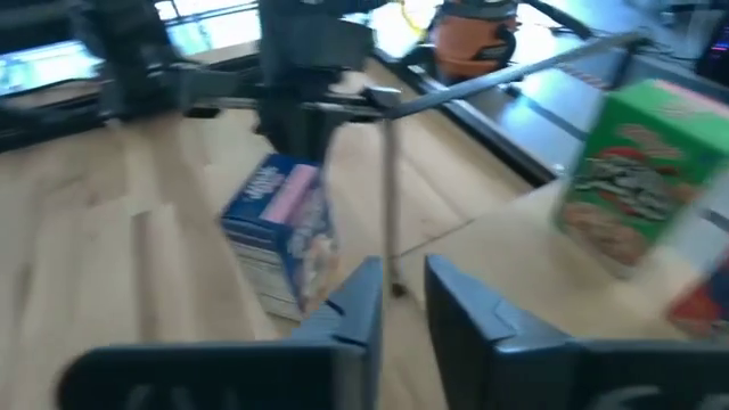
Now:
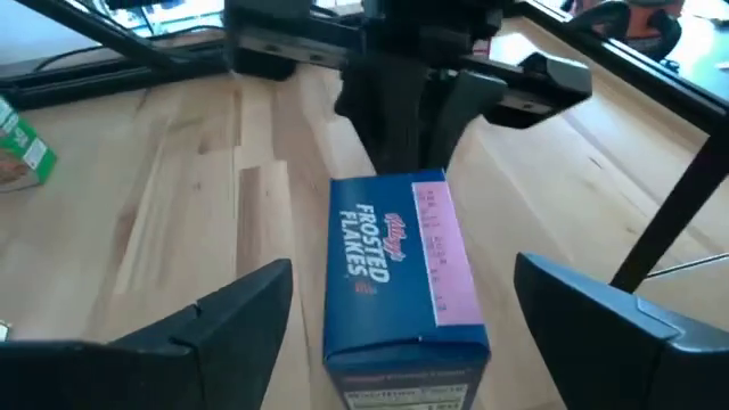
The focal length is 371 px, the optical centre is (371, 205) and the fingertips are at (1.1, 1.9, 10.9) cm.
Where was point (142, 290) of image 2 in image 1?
[52, 331]
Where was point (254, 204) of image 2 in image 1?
[148, 244]
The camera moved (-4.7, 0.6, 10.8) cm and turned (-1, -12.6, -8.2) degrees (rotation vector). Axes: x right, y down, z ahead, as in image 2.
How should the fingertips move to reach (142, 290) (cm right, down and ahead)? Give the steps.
Match in image 1: (52, 331)
Lens distortion: small
With the camera's turn undone = (52, 331) rotated by (1, 12.6, 8.2) degrees = (162, 272)
Shift in x = 162 - 142 = 20 px
Pixels from centre = 162 - 371 = -209 px
Depth = (focal length * move right - pixels from centre * move ahead) / shift = (371 * (-4.7) - (-209) * 10.8) / 20 = (-1743.7 - (-2257.2)) / 20 = 513.5 / 20 = 25.7 cm
Right of the camera: about -16.0 cm
Down from the camera: about 5.9 cm
Offset = (right, down, depth) - fingertips = (-16.0, 5.9, 25.7) - (1.1, 1.9, 10.9) = (-17.1, 4.0, 14.8) cm
Between the fingers? no
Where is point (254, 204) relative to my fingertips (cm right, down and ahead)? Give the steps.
Match in image 1: (148, 244)
Lens distortion: small, but the parallax is too slight for a reliable depth
Depth by eye: about 31.3 cm
Right of the camera = (x - centre x) * depth / focal length = (254 - 371) * 31.3 / 371 = -9.9 cm
Down from the camera = (y - centre y) * depth / focal length = (204 - 205) * 31.3 / 371 = -0.1 cm
Offset = (right, down, depth) - fingertips = (-9.9, -0.1, 31.3) - (1.1, 1.9, 10.9) = (-11.0, -2.0, 20.4) cm
Between the fingers? no
